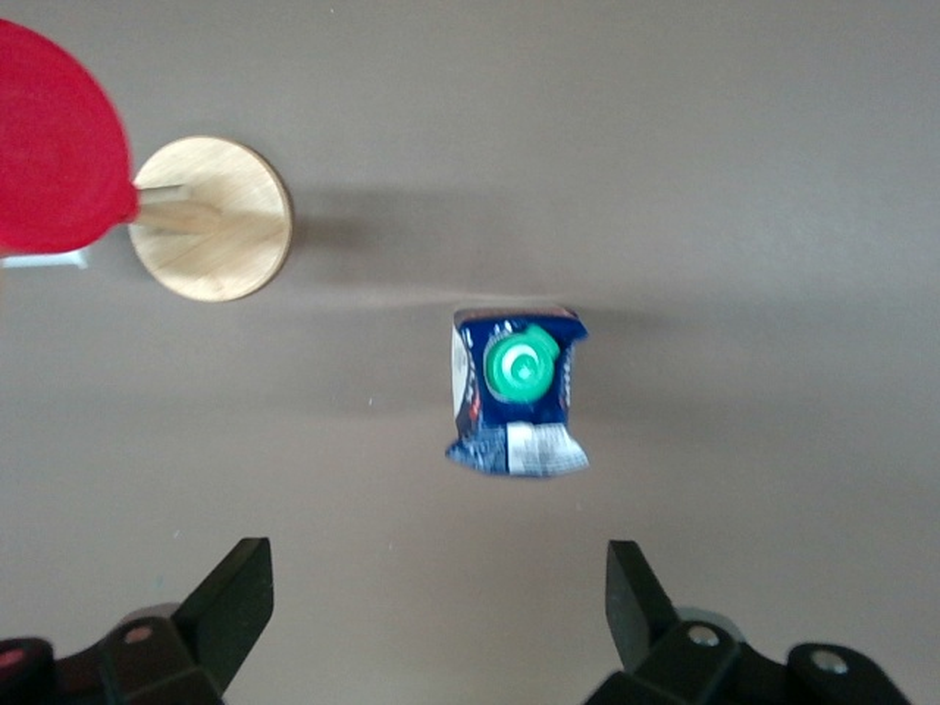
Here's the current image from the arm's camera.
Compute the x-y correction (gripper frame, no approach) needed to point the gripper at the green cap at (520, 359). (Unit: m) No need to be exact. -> You'd move 0.03 m right and 0.05 m up.
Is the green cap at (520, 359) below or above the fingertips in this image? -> In the image, the green cap at (520, 359) is above the fingertips.
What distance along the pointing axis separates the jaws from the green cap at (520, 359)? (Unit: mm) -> 104 mm.
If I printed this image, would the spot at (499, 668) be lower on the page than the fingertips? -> Yes.
